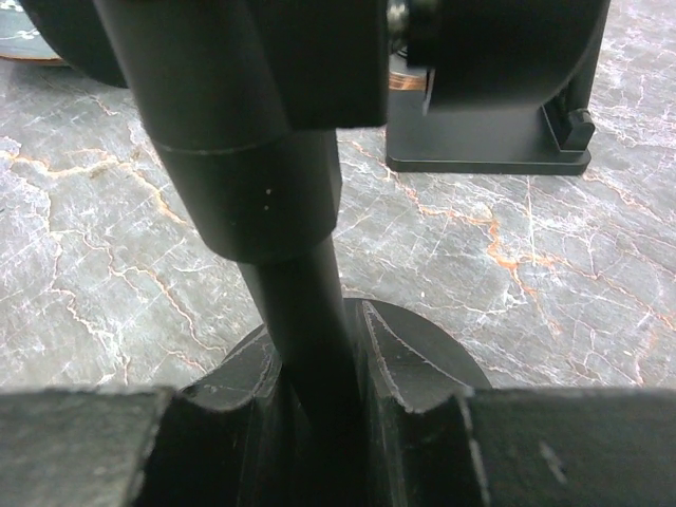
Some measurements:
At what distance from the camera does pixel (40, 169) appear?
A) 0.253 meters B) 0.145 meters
A) 0.253 meters
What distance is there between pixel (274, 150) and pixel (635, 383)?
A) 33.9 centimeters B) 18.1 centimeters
B) 18.1 centimeters
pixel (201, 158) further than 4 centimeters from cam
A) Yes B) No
A) Yes
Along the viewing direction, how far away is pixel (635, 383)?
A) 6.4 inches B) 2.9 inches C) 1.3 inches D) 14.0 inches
A) 6.4 inches
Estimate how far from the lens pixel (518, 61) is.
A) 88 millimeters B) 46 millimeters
B) 46 millimeters
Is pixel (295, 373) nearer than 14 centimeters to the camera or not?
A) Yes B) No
A) Yes
